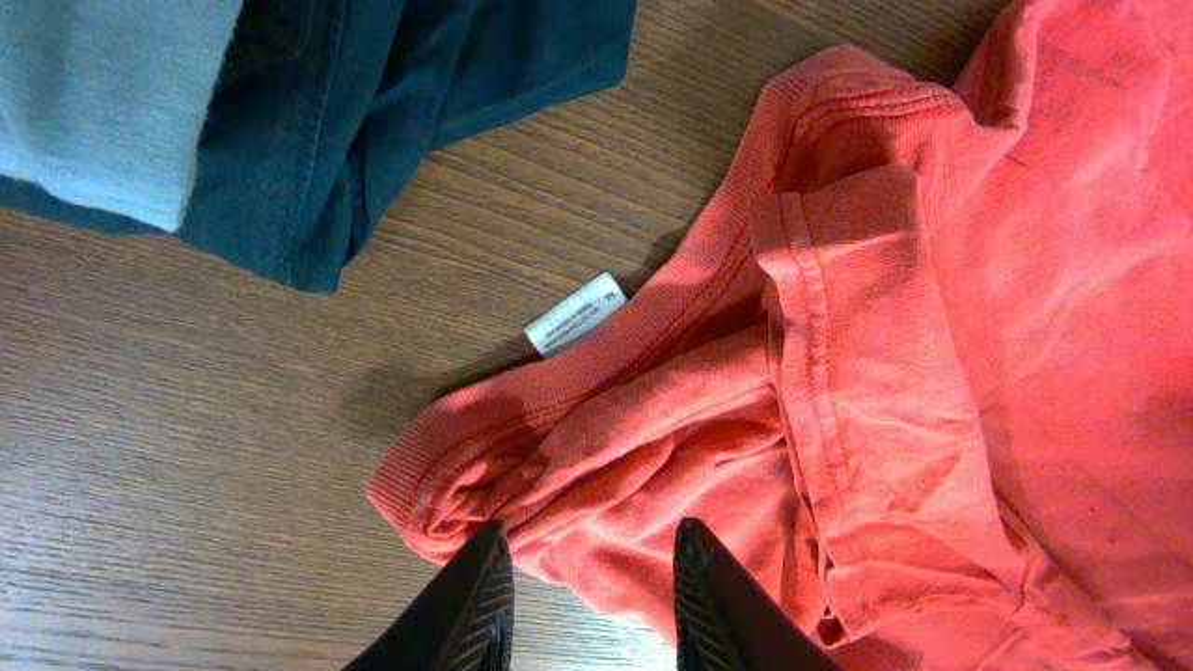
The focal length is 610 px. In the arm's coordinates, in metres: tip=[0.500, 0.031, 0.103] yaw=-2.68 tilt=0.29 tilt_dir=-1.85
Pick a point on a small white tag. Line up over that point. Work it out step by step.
Small white tag: pixel (586, 308)
Going straight down, the gripper lands at: (532, 365)
Gap right in the picture ≈ 0.017 m
Gap up in the picture ≈ 0.017 m
Picture right, in the arm's axes = (cos(yaw), sin(yaw)) = (cos(-2.68), sin(-2.68)) = (-0.895, -0.445)
Picture up, in the arm's axes = (-sin(yaw), cos(yaw)) = (0.445, -0.895)
Move = gap right * picture right + gap up * picture up = 0.017 * (-0.895, -0.445) + 0.017 * (0.445, -0.895) = (-0.008, -0.023) m
Target = tip + move = (0.500, 0.031) + (-0.008, -0.023) = (0.492, 0.008) m
Length of the move = sqrt((-0.008)^2 + (-0.023)^2) = 0.024 m
Lined up before moving (within 0.02 m)? 0.024 >= 0.02, so no
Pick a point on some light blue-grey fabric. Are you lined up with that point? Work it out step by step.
Light blue-grey fabric: pixel (109, 62)
Going straight down, the gripper lands at: (532, 365)
Gap right in the picture ≈ -0.074 m
Gap up in the picture ≈ 0.075 m
Picture right, in the arm's axes = (cos(yaw), sin(yaw)) = (cos(-2.68), sin(-2.68)) = (-0.895, -0.445)
Picture up, in the arm's axes = (-sin(yaw), cos(yaw)) = (0.445, -0.895)
Move = gap right * picture right + gap up * picture up = -0.074 * (-0.895, -0.445) + 0.075 * (0.445, -0.895) = (0.100, -0.034) m
Target = tip + move = (0.500, 0.031) + (0.100, -0.034) = (0.600, -0.003) m
Length of the move = sqrt(0.100^2 + (-0.034)^2) = 0.106 m
Lined up (within 0.02 m)? 0.106 >= 0.02, so no
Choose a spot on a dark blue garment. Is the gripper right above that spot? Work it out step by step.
Dark blue garment: pixel (362, 81)
Going straight down, the gripper lands at: (532, 365)
Gap right in the picture ≈ -0.041 m
Gap up in the picture ≈ 0.079 m
Picture right, in the arm's axes = (cos(yaw), sin(yaw)) = (cos(-2.68), sin(-2.68)) = (-0.895, -0.445)
Picture up, in the arm's axes = (-sin(yaw), cos(yaw)) = (0.445, -0.895)
Move = gap right * picture right + gap up * picture up = -0.041 * (-0.895, -0.445) + 0.079 * (0.445, -0.895) = (0.072, -0.052) m
Target = tip + move = (0.500, 0.031) + (0.072, -0.052) = (0.572, -0.021) m
Length of the move = sqrt(0.072^2 + (-0.052)^2) = 0.089 m
Lined up (within 0.02 m)? 0.089 >= 0.02, so no
